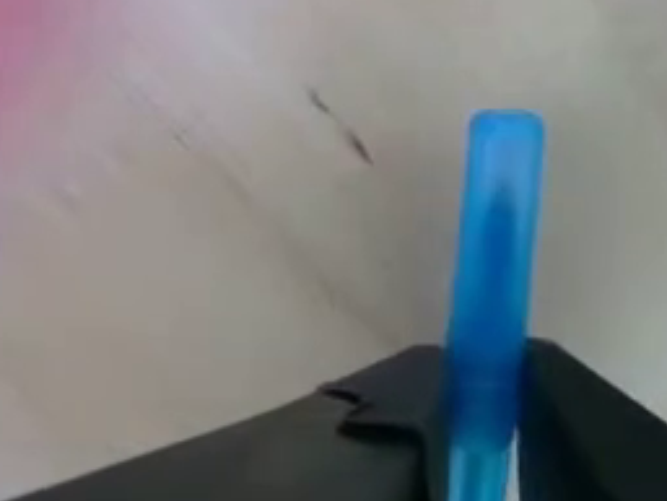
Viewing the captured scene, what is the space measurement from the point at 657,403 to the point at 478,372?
31 mm

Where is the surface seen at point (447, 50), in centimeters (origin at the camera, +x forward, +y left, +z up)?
(10.3, -1.4, 2.4)

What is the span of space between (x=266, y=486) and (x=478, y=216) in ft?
0.17

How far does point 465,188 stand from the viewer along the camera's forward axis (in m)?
0.10

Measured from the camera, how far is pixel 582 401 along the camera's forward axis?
88 mm

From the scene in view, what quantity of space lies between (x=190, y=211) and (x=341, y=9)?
0.107 ft

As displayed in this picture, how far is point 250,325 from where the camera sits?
11.6cm

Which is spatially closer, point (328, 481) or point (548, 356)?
point (328, 481)

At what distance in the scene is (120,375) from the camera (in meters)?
0.12

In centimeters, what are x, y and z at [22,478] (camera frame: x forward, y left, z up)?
(12.6, 4.6, -3.4)

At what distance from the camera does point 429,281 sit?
0.366ft

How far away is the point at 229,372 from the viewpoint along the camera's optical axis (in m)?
0.12

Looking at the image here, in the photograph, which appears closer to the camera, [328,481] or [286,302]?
[328,481]

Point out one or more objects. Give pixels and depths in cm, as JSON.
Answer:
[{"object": "blue pen", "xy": [489, 273], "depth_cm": 10.1}]

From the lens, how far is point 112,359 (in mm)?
119

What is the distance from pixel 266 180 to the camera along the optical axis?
0.11 meters
